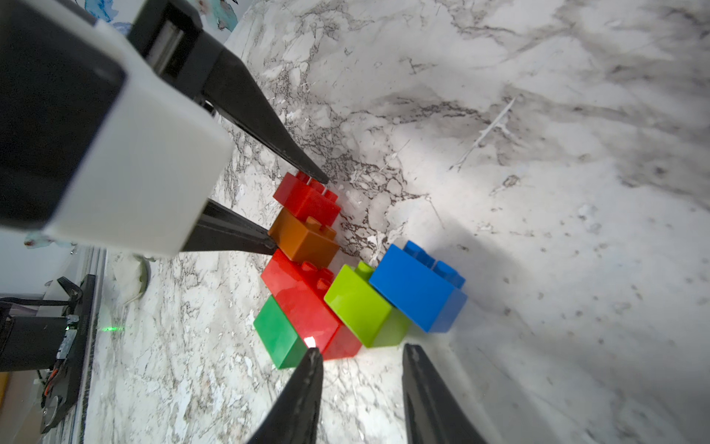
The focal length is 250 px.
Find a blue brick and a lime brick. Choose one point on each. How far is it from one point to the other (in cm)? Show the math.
Blue brick: pixel (418, 282), depth ≈ 9.3 cm
Lime brick: pixel (373, 319), depth ≈ 9.8 cm
Gap in the image plane ≈ 2.2 cm
Depth gap = 9.8 - 9.3 = 0.5 cm
Distance = sqrt(gap in the image plane^2 + depth gap^2) = sqrt(2.2^2 + 0.5^2) = 2.3 cm
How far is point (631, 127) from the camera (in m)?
0.103
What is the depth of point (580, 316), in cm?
9.3
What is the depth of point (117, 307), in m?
0.339
